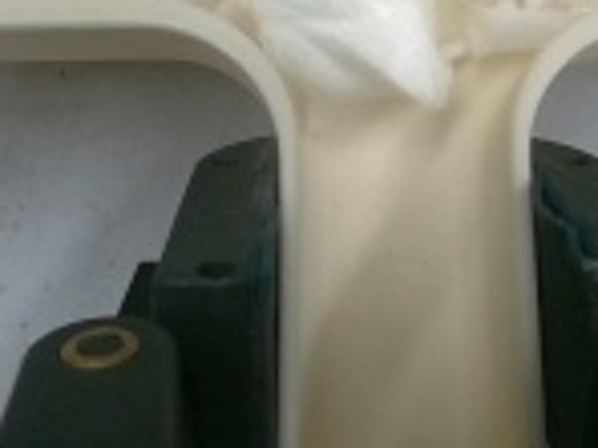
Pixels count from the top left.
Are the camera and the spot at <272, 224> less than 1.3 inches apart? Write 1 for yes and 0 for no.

0

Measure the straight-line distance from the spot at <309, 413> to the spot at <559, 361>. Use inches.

1.1 inches.

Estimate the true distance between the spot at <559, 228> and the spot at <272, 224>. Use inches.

1.0 inches.

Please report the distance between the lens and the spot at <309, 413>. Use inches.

3.5 inches.

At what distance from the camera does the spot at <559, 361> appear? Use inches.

3.0 inches.

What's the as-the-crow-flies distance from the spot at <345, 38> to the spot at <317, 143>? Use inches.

0.5 inches.

